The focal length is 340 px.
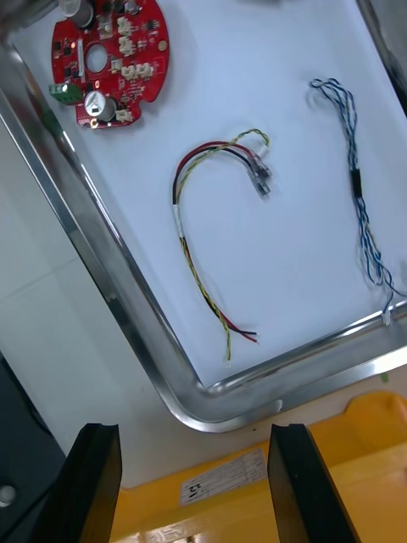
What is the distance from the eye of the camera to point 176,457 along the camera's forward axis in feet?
0.961

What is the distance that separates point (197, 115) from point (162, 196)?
61 mm

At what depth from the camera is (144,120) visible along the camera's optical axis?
23.6 cm

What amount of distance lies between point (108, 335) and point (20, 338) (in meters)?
0.080

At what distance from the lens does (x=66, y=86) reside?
0.224 metres

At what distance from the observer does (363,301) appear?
24.2cm

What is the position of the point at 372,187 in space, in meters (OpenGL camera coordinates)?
(0.120, 0.057, -0.227)

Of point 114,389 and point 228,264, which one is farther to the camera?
point 114,389

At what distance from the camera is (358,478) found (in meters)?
0.200

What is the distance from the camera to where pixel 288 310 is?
9.84 inches

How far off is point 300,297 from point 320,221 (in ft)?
0.185

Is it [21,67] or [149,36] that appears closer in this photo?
[149,36]

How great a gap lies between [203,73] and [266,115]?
2.03 inches

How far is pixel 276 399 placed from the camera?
0.240 m

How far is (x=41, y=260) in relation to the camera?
0.889 ft

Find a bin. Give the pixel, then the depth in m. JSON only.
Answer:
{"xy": [340, 476], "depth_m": 0.202}

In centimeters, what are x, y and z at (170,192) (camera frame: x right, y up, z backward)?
(-1.9, 5.8, -24.4)

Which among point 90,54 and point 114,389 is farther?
point 114,389
